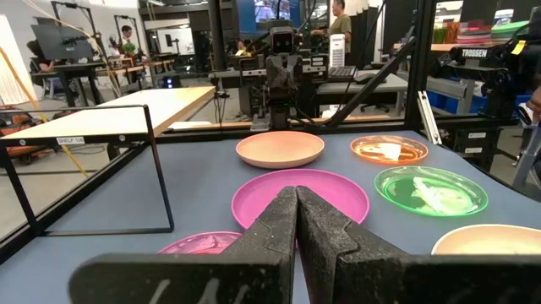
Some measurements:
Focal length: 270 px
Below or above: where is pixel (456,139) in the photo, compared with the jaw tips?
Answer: Above.
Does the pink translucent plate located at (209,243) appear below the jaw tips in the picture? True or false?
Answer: True.
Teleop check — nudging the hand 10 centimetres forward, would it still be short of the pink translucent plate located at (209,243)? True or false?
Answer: True.
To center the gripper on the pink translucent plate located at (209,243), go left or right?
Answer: Left.
